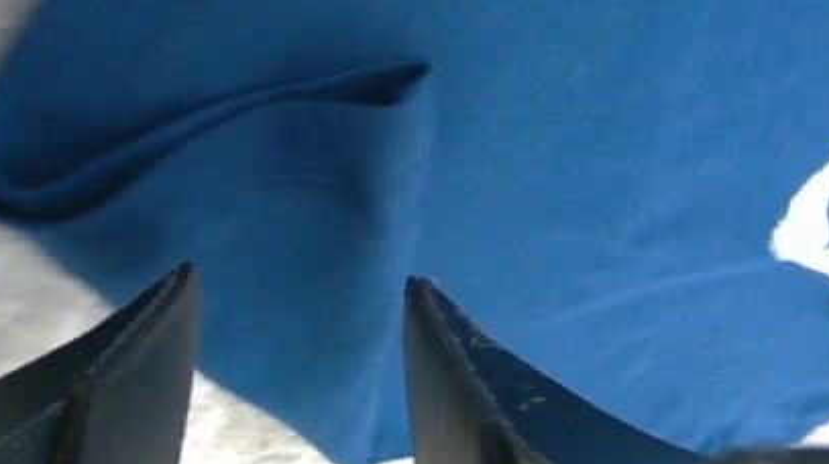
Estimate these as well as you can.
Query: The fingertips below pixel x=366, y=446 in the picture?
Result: No.
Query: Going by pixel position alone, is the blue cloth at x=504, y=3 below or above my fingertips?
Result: Above.
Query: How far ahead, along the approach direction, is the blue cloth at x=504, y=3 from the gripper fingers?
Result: Approx. 2.0in.
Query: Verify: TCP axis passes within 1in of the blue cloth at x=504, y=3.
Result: no
